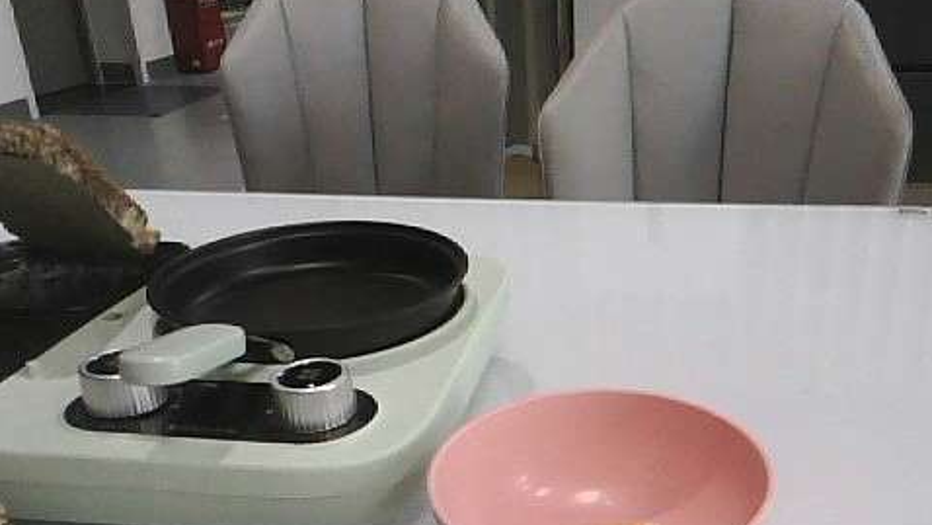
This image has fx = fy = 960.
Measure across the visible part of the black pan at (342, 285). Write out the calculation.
Actual size ≈ 16.2 cm
Opposite edges: (147, 288), (461, 288)
Size in the image = 461 − 147 = 314 px
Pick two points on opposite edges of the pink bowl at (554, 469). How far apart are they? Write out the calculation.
Actual size ≈ 13.0 cm
Opposite edges: (430, 490), (768, 467)
Size in the image = √((768 − 430)² + (490 − 467)²) = 339 px
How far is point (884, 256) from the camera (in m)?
0.760
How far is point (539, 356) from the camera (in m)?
0.601
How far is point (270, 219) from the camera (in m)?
0.860
